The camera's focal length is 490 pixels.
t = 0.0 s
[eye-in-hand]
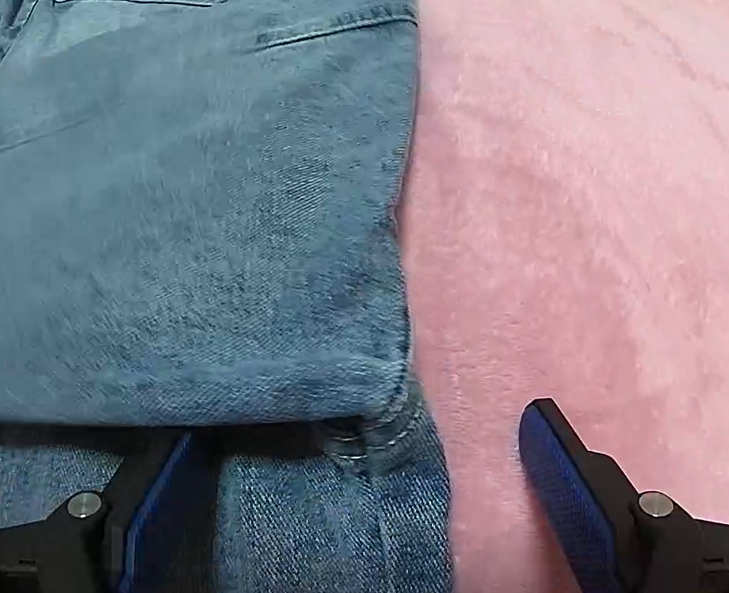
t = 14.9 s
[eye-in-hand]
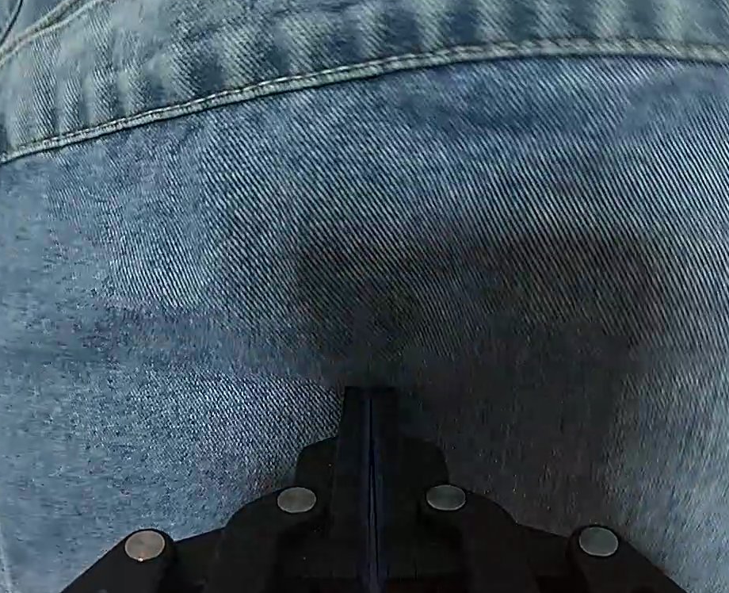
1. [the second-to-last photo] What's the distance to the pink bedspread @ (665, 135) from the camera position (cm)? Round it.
14
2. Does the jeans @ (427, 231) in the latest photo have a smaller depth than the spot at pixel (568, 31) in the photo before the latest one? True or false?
True.
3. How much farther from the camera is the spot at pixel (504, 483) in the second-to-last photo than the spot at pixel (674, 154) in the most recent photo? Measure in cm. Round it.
3
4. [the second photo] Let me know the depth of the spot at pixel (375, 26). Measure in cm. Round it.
10
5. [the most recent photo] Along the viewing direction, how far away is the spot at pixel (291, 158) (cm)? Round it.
11
